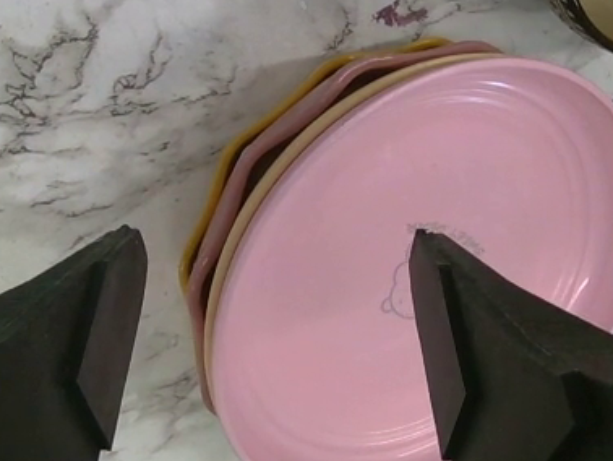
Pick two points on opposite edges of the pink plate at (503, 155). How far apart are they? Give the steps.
True span ~ 19.0 cm
Edges: (240, 455), (605, 97)
Span in pixels = sqrt((605 - 240)**2 + (455 - 97)**2) = 511 px
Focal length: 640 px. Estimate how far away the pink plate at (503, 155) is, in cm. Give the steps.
Distance = focal length * true span / span in pixels = 640 * 19.0 / 511 = 23.8 cm
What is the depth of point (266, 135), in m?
0.221
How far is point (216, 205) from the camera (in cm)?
23.5
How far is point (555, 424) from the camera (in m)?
0.068
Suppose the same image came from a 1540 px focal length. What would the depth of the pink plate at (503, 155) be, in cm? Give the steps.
Distance = focal length * true span / span in pixels = 1540 * 19.0 / 511 = 57.3 cm
